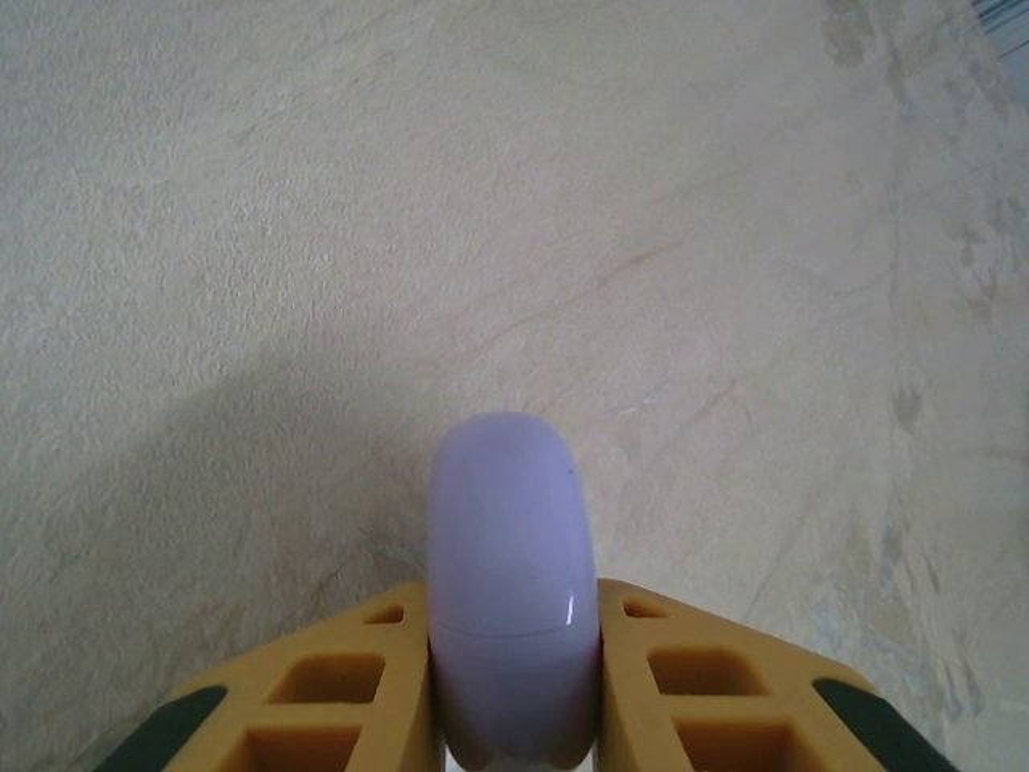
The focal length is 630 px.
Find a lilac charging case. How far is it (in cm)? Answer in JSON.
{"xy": [512, 571], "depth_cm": 6.7}
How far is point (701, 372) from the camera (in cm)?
17.6
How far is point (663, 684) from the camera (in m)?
0.069
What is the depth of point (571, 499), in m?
0.074
